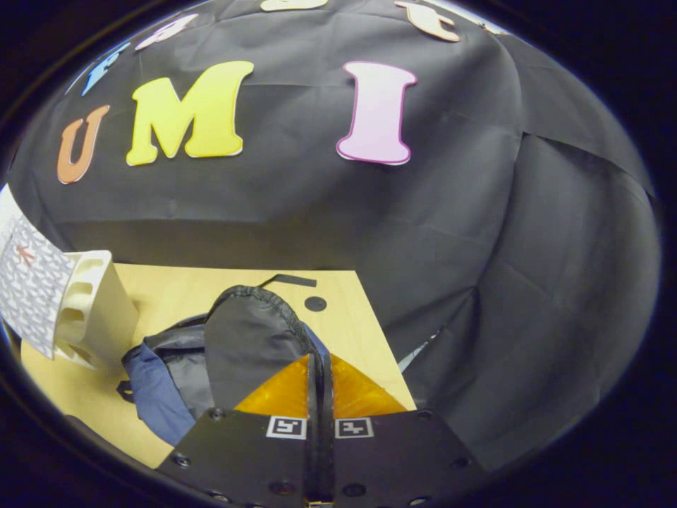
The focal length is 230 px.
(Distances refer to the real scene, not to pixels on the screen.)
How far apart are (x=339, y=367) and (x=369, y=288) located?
2.040 feet

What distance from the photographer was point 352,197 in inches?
21.77

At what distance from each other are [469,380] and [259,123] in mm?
1083

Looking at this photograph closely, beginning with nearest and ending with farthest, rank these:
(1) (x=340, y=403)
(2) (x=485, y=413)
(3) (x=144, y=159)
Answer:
(1) (x=340, y=403)
(3) (x=144, y=159)
(2) (x=485, y=413)

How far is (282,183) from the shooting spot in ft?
1.67

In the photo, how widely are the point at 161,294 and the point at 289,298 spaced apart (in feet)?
1.23

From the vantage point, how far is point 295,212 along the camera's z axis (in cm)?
55.7

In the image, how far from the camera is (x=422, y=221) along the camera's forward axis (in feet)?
1.98

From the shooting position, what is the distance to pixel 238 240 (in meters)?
0.58

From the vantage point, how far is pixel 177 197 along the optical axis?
0.48 m

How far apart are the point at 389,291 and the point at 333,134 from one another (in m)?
0.54

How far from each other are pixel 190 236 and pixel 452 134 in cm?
76.6

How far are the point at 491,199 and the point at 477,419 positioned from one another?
84.5 centimetres

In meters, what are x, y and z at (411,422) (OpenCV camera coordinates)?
(0.029, 0.068, 0.060)

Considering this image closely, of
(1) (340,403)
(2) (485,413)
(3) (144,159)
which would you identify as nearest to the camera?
(1) (340,403)

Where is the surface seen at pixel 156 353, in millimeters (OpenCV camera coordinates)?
(-341, 205, 298)

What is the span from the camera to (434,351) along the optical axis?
0.83 m

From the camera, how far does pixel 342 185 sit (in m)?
0.53

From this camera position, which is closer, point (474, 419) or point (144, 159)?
point (144, 159)

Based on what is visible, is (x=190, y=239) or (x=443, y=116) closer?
(x=443, y=116)

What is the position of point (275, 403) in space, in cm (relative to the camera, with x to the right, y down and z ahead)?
(-2.6, 7.3, 7.7)

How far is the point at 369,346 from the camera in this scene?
0.47 meters

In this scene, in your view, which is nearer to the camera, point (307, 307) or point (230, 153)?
point (230, 153)
